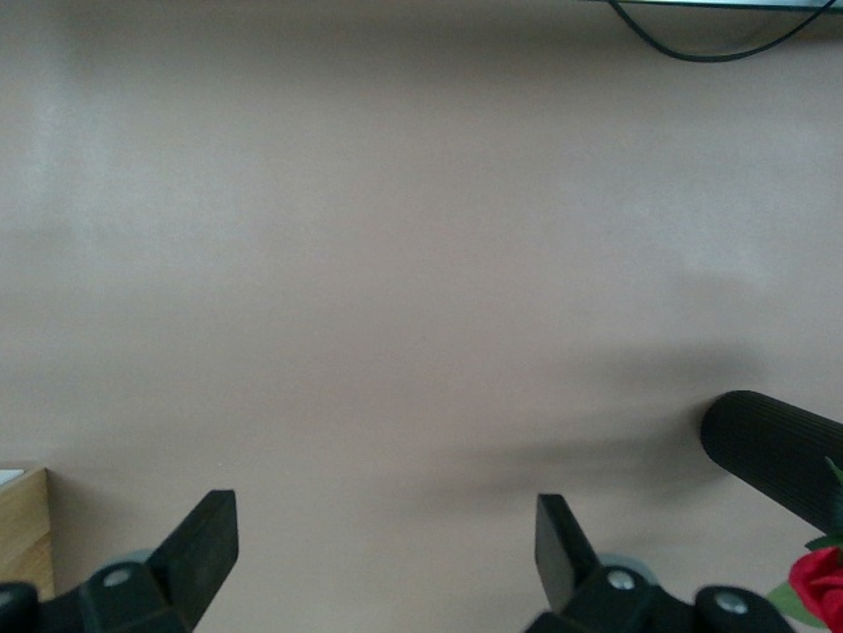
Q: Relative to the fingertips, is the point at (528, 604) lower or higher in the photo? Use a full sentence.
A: The point at (528, 604) is lower in the photo.
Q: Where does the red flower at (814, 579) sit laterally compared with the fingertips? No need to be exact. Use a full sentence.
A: In the left-right direction, the red flower at (814, 579) is displaced from the claw by 25 centimetres right.
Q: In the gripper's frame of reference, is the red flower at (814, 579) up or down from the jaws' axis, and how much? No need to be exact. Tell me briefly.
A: Move the gripper 12 centimetres down.
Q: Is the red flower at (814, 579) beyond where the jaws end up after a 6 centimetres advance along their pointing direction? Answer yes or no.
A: yes
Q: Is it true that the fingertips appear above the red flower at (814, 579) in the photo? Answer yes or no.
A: Yes.
